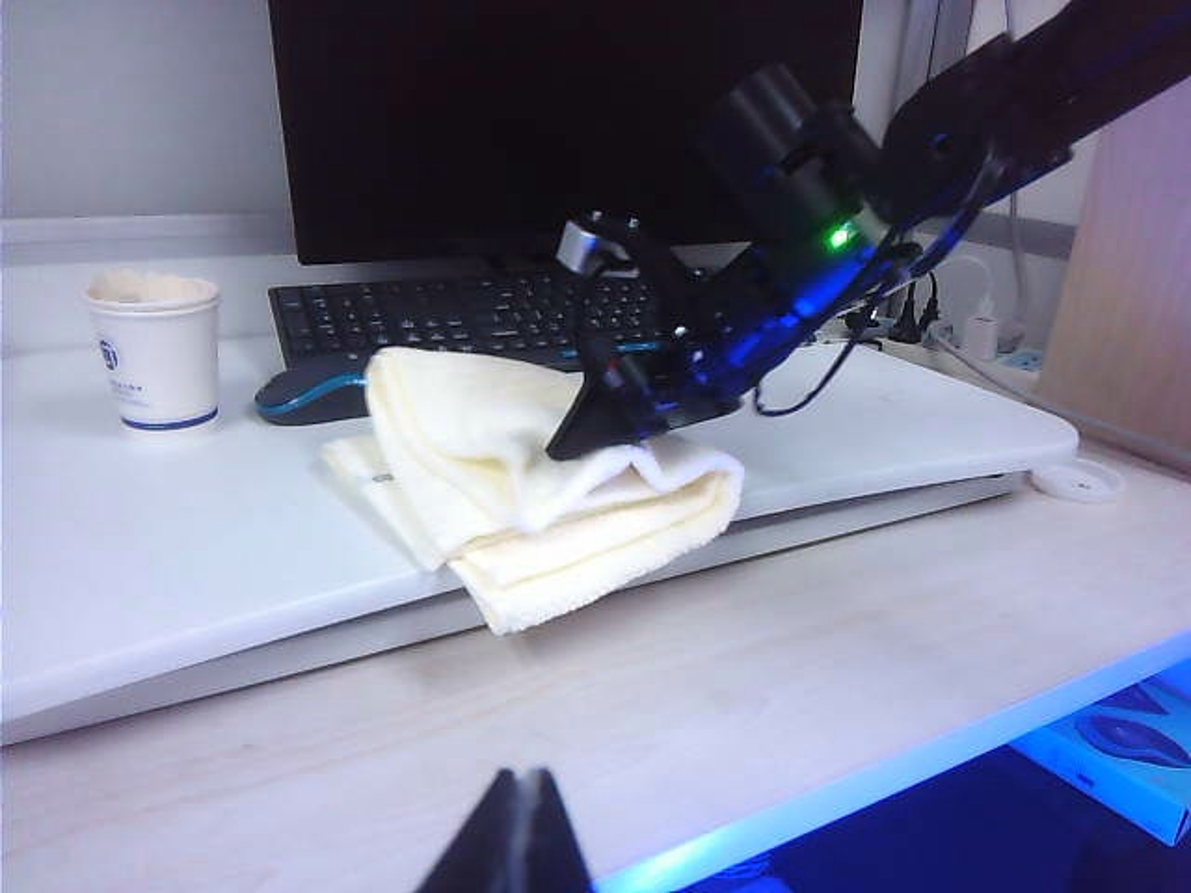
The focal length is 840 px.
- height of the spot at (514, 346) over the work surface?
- 2.1 cm
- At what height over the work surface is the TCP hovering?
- 14.4 cm
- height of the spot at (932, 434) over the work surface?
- 0.0 cm
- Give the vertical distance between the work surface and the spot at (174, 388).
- 3.4 cm
